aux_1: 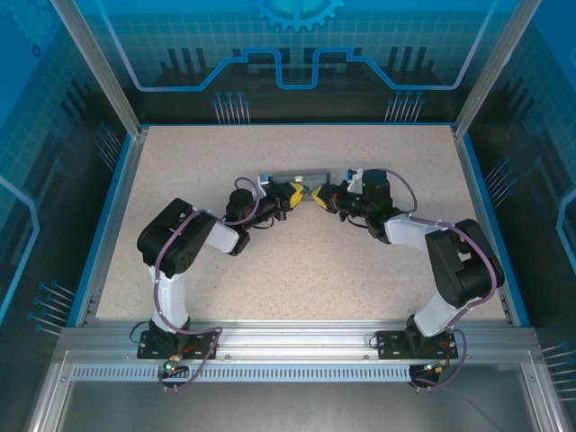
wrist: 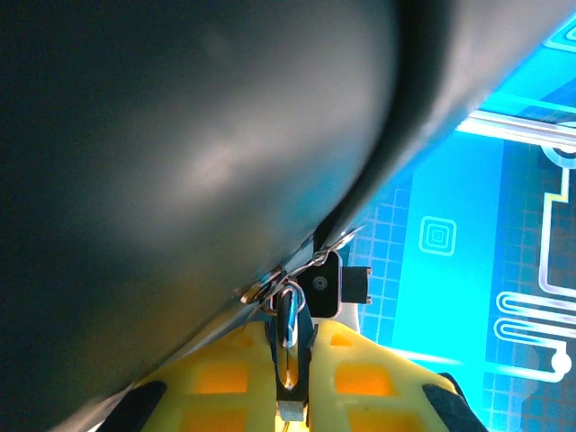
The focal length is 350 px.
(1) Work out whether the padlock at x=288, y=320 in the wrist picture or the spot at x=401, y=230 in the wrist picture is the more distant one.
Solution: the spot at x=401, y=230 in the wrist picture
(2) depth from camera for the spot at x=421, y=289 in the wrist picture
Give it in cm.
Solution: 70.7 centimeters
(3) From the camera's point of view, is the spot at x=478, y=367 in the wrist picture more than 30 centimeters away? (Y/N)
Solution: Y
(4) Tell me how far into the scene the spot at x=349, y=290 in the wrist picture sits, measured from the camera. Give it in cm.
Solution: 22.0 centimeters
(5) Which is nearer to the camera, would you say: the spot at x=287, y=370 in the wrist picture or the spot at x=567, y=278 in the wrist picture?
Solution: the spot at x=287, y=370 in the wrist picture
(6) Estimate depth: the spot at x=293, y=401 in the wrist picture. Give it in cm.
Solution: 7.3 centimeters
